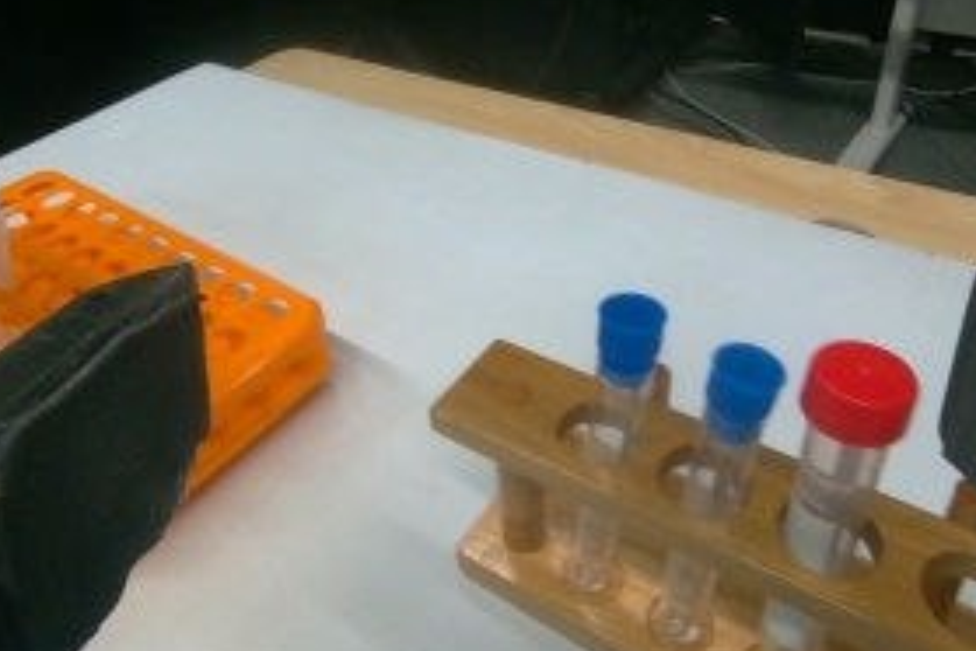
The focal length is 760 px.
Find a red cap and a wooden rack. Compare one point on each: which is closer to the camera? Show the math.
Red cap: pixel (858, 393), depth ≈ 14.6 cm
Wooden rack: pixel (515, 407), depth ≈ 21.3 cm
Compare the depths: 14.6 < 21.3
Closer: red cap
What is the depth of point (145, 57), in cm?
131.2
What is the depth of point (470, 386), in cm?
22.1
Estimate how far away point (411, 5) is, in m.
1.73
